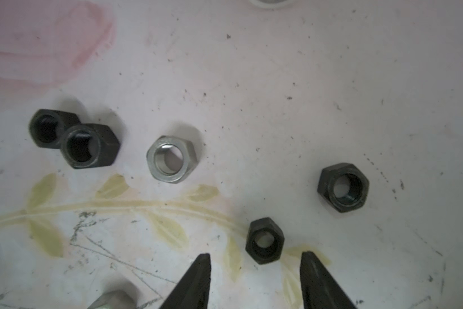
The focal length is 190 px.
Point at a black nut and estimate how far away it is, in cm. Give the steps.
Location: (345, 203)
Edges: (328, 202), (359, 170)
Size in pixels = sqrt((359 - 328)^2 + (202 - 170)^2) = 45 px
Real size ≈ 2.4 cm
Depth = focal length * real size / size in pixels = 190 * 2.4 / 45 = 10.1 cm
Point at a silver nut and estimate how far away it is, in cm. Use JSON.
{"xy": [164, 173], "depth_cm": 10.9}
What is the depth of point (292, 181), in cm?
12.0
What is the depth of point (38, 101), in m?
0.12
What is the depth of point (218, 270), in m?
0.12
